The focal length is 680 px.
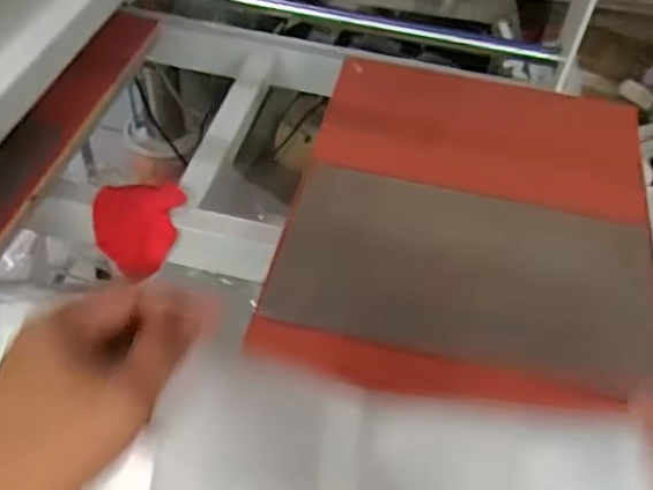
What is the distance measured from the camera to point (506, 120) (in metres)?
0.912

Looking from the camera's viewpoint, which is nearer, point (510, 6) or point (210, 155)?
point (210, 155)

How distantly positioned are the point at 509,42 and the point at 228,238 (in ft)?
2.295

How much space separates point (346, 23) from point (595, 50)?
3.284ft

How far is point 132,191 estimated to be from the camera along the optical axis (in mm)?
873

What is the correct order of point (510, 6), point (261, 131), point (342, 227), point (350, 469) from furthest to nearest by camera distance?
1. point (261, 131)
2. point (510, 6)
3. point (342, 227)
4. point (350, 469)

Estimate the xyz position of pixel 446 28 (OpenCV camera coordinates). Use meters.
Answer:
(0.226, -0.407, 1.283)

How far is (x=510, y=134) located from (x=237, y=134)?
1.273 feet

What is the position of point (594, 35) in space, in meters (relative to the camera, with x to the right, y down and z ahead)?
(0.778, -0.609, 1.982)

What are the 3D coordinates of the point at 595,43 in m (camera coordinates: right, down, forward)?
(0.786, -0.589, 1.994)

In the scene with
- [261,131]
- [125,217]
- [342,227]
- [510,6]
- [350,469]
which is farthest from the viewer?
[261,131]

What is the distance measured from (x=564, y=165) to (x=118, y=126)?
1234mm

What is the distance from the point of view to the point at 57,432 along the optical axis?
0.894ft

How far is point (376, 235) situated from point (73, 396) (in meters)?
0.515

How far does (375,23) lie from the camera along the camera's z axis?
129.5 cm

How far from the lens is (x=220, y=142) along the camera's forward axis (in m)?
0.961

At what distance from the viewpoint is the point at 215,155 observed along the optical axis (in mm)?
948

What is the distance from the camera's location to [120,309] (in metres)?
0.326

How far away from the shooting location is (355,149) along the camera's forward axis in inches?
36.24

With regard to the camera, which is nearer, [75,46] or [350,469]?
[350,469]

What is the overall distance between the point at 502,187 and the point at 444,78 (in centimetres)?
17.2

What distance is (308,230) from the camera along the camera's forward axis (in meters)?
0.744

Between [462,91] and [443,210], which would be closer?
[443,210]
